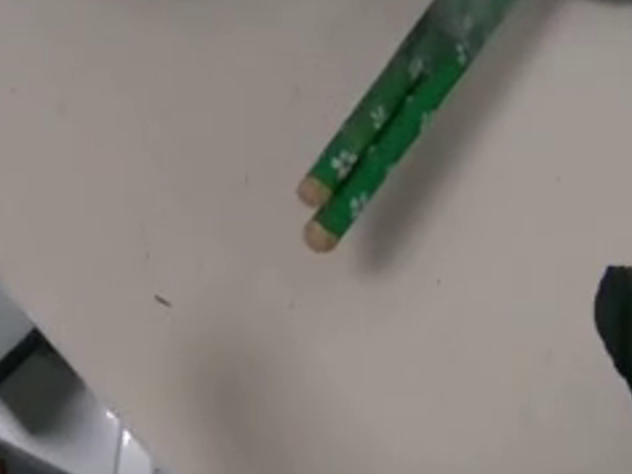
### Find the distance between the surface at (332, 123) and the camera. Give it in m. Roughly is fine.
Somewhere near 0.24 meters.

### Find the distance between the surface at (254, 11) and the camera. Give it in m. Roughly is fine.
Somewhere near 0.24 meters.

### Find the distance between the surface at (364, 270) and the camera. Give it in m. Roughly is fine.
Somewhere near 0.23 meters.

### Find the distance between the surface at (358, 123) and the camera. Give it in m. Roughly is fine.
Somewhere near 0.21 meters.

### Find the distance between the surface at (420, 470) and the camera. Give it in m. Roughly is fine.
Somewhere near 0.23 meters.

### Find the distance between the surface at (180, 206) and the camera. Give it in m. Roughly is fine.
Somewhere near 0.23 meters.

